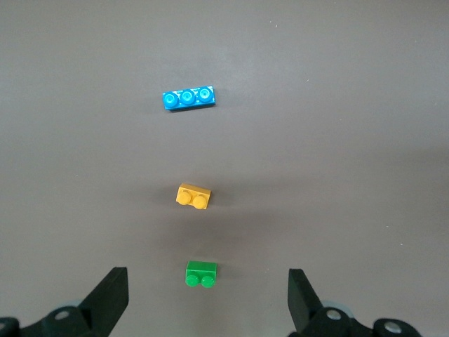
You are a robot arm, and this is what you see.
**Question:** Which way must you shift to be aligned with the blue brick at pixel (195, 97): left or right? Reply in plain English.
**Answer:** It's left for the blue brick at pixel (195, 97).

**Question:** Find which of the small orange-yellow two-stud plastic block and the green brick at pixel (201, 273) is closer to the robot's fingertips. Reply in plain English.
**Answer:** The small orange-yellow two-stud plastic block — that one's closer.

**Question:** how far do the fingers have to go forward to get to the blue brick at pixel (195, 97)
Reply in plain English.
**Answer:** Something like 34.5 cm.

